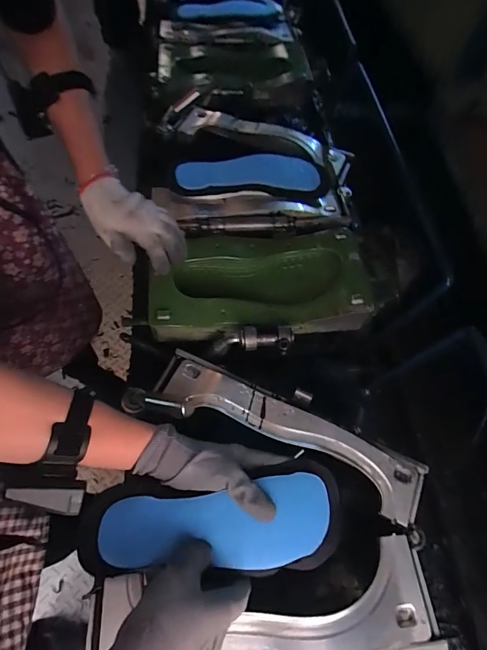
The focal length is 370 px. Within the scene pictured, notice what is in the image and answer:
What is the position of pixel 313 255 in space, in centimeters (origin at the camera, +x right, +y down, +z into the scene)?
(12.1, -12.0, 64.0)

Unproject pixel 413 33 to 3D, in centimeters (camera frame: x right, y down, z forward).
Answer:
(54.6, -93.8, 120.0)

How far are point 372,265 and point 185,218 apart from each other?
325 mm

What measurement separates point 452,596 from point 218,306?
55.6 centimetres

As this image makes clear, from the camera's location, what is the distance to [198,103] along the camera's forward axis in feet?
2.61

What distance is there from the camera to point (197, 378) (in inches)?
20.37

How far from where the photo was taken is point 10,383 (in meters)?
0.33

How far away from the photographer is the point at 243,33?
904 mm

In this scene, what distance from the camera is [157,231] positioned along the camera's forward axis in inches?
22.09

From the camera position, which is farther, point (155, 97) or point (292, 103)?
point (155, 97)

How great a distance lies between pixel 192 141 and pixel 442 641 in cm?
89.0

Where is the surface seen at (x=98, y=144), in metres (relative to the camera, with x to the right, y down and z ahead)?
(-0.214, -0.267, 0.553)

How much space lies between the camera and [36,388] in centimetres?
34.8

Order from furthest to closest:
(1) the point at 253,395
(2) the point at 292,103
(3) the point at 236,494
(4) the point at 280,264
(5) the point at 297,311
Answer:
(2) the point at 292,103
(4) the point at 280,264
(5) the point at 297,311
(1) the point at 253,395
(3) the point at 236,494

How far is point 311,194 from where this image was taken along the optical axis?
2.215 feet

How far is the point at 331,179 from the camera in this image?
0.70m

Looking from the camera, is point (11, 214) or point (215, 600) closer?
point (215, 600)

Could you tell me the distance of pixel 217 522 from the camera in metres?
0.41

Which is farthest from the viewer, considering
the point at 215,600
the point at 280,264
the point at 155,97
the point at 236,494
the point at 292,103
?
the point at 155,97

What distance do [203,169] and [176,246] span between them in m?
0.20

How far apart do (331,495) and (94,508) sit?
508 millimetres

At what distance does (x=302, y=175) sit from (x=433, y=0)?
0.93 metres

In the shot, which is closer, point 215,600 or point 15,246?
point 215,600
